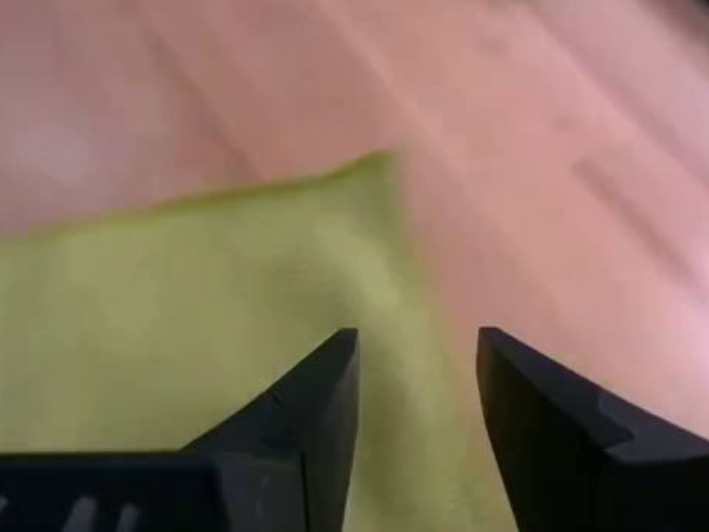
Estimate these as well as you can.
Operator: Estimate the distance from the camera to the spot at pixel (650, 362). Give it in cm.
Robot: About 15.0 cm from the camera.
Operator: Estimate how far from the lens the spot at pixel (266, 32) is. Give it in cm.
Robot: 19.7 cm from the camera.
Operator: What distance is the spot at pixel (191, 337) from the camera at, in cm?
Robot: Close to 13.6 cm.
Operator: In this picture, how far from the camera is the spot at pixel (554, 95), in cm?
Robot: It's roughly 20.2 cm from the lens.
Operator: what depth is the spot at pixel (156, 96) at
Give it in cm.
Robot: Roughly 17.4 cm.
